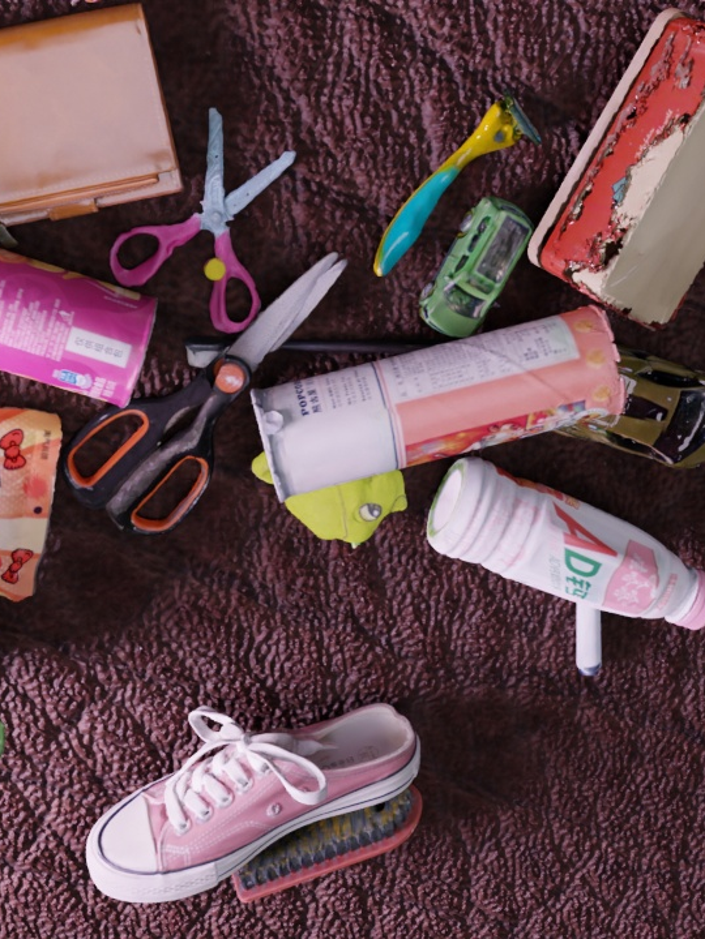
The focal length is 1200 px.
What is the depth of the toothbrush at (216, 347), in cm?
75.9
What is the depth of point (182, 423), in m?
0.725
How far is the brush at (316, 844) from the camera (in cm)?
86.6
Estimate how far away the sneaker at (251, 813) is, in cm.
81.0
